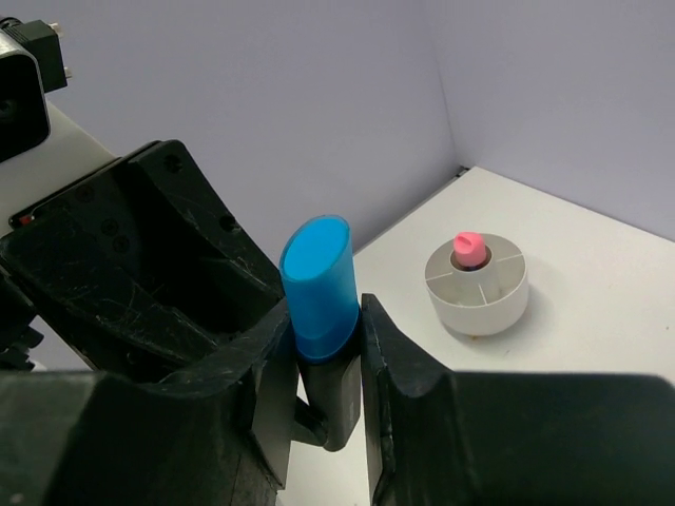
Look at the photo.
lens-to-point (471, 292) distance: 23.2 inches
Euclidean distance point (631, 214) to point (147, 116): 30.7 inches
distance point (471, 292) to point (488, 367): 4.5 inches
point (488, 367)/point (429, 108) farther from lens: Point (429, 108)
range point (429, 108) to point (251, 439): 35.5 inches
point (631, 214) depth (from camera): 26.6 inches
